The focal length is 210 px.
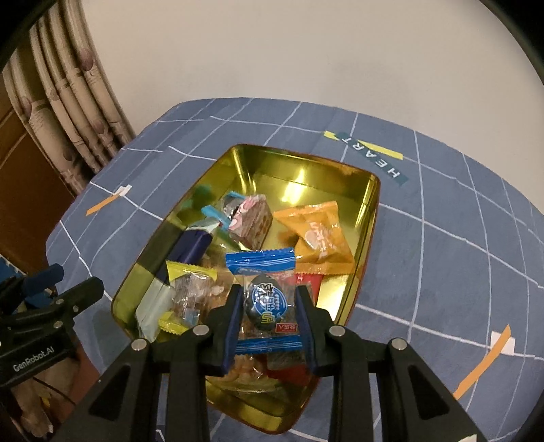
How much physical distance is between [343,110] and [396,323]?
0.40m

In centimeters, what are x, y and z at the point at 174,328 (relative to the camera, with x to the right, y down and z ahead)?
(-7.3, 7.3, 14.0)

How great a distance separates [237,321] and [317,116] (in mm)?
389

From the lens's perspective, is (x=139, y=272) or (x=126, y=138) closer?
(x=139, y=272)

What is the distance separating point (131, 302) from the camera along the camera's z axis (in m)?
0.16

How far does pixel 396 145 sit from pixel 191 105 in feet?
1.72

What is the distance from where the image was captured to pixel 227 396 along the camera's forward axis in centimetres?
13.4

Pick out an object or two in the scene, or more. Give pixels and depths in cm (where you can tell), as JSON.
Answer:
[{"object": "gold tin", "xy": [299, 170], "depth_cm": 22.9}, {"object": "cloth", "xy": [453, 294]}, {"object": "blue-wrapped dark snack", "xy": [265, 303], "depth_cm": 10.4}, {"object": "orange packet", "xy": [320, 238], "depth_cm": 16.8}, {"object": "navy packet", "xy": [190, 247], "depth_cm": 17.3}, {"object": "pink-brown bar", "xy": [250, 221], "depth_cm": 19.0}]

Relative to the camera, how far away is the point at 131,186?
0.29 meters

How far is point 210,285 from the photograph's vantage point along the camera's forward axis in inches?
6.02

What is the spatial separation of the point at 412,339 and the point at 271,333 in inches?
5.46

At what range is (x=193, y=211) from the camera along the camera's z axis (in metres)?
0.21

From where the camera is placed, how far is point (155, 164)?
1.027 feet

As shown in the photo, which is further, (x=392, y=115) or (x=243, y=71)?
(x=243, y=71)

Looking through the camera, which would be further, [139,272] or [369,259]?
[369,259]

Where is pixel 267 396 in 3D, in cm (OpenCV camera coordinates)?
(-0.1, 13.1, 13.3)

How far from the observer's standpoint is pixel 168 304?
0.494 feet

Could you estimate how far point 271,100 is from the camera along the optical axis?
0.41 meters
